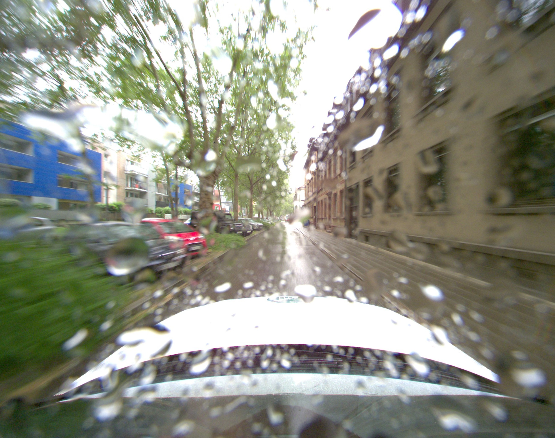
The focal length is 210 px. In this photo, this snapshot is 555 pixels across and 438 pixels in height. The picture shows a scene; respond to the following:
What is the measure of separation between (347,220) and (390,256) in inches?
270

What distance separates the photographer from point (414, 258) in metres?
6.99

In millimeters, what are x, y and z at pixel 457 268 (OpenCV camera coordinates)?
(4470, 1259, 5261)

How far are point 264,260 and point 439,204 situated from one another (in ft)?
19.8

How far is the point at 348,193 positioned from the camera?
1451 centimetres

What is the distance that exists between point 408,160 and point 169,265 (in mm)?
8233

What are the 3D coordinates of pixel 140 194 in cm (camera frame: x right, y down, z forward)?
(-2658, -445, 3932)

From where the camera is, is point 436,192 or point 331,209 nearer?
point 436,192

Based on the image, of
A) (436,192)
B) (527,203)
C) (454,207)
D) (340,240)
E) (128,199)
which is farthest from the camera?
(128,199)

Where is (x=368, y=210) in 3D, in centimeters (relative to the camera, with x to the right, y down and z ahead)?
(478, -40, 1145)

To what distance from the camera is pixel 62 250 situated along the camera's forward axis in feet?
10.4

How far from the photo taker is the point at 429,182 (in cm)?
667

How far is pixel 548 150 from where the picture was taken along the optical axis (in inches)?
144

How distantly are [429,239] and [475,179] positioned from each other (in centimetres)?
206

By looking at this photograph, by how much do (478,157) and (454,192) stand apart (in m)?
1.00

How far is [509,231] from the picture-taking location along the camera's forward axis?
4088 mm

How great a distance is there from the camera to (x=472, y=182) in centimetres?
485

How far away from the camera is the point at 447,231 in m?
5.62

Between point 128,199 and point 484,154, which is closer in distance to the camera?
point 484,154

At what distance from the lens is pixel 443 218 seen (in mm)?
5751

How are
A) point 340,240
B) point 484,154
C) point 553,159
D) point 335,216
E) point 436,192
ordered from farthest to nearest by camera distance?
1. point 335,216
2. point 340,240
3. point 436,192
4. point 484,154
5. point 553,159

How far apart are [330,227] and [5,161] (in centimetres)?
3110

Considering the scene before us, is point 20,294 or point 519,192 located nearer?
point 20,294
